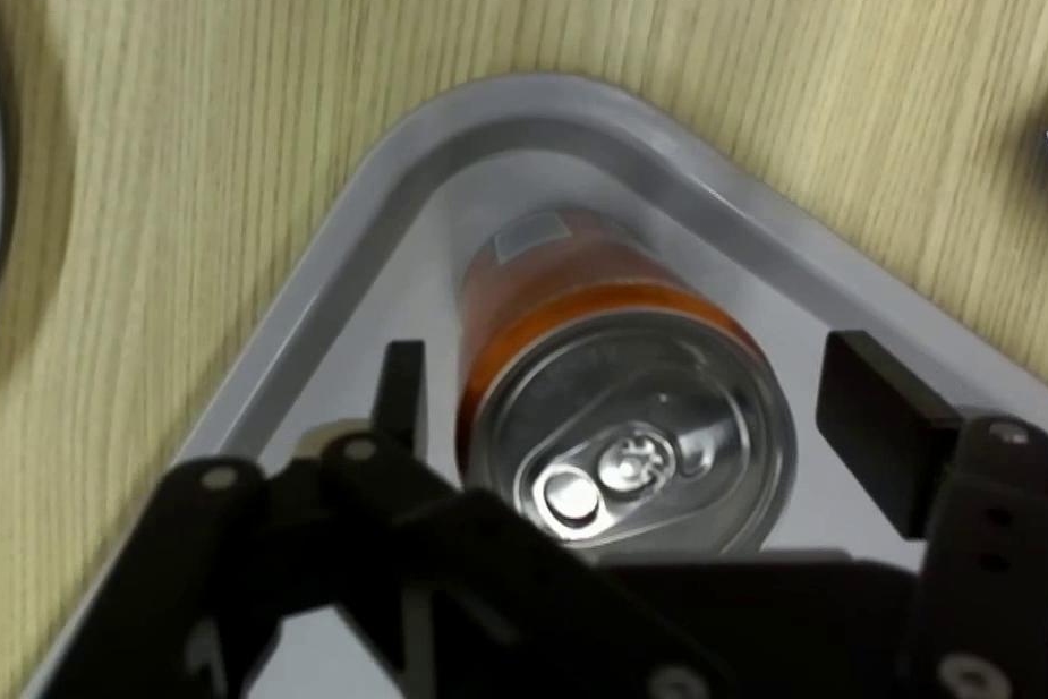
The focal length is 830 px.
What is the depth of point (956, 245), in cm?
24.3
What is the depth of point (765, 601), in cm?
9.2
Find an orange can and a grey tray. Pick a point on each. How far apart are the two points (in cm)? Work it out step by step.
Orange can: at (623, 419), depth ≈ 13.9 cm
Grey tray: at (533, 142), depth ≈ 22.7 cm
Difference in the image plane ≈ 6.3 cm
Depth difference = 22.7 - 13.9 = 8.8 cm
Distance = sqrt(difference in the image plane^2 + depth difference^2) = sqrt(6.3^2 + 8.8^2) = 10.8 cm
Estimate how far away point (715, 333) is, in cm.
14.0
